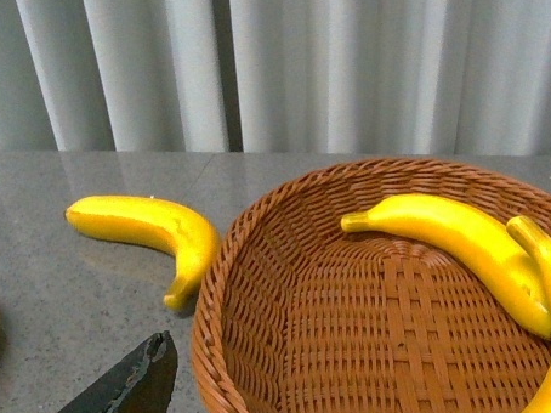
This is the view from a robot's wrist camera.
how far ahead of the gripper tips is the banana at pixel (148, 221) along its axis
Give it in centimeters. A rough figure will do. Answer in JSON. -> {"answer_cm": 28}
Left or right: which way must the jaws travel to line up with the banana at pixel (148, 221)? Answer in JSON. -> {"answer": "left"}
